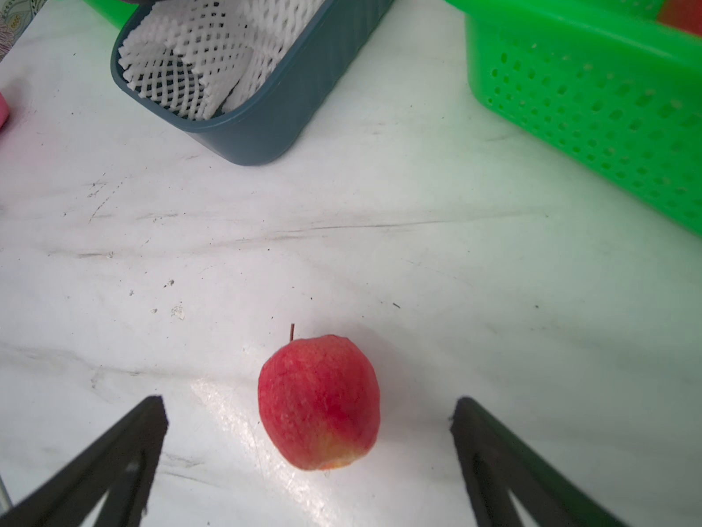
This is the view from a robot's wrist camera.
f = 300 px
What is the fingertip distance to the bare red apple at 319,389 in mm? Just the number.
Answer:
32
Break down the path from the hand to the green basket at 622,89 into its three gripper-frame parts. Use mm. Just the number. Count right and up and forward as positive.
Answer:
[+117, +89, +63]
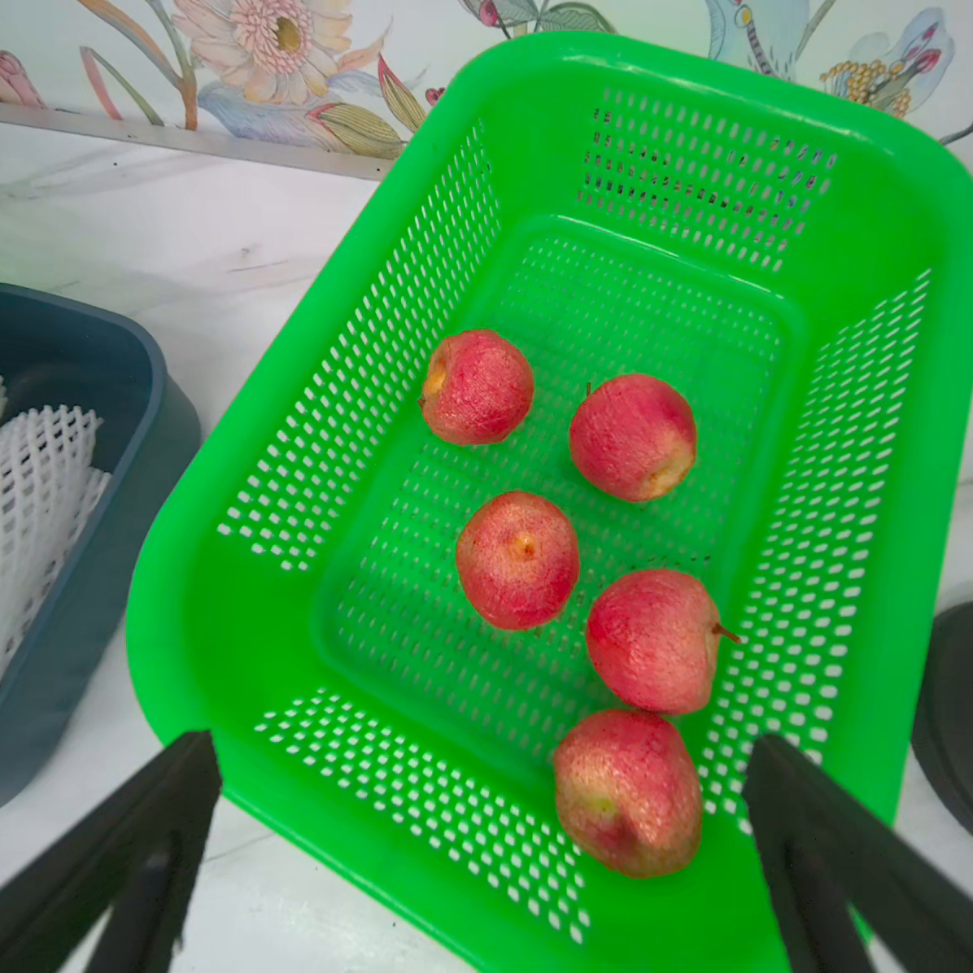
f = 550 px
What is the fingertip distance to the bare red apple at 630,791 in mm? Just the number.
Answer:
142
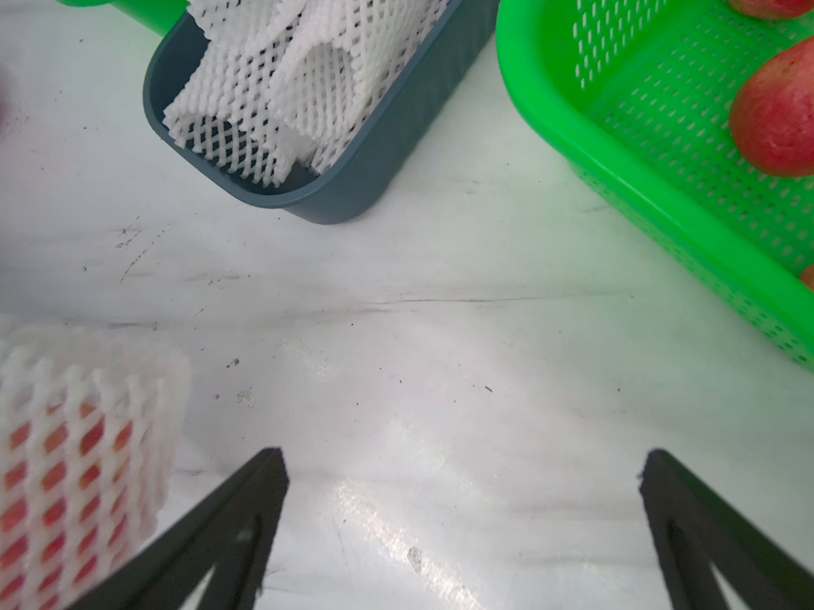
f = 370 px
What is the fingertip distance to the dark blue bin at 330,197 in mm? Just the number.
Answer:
157
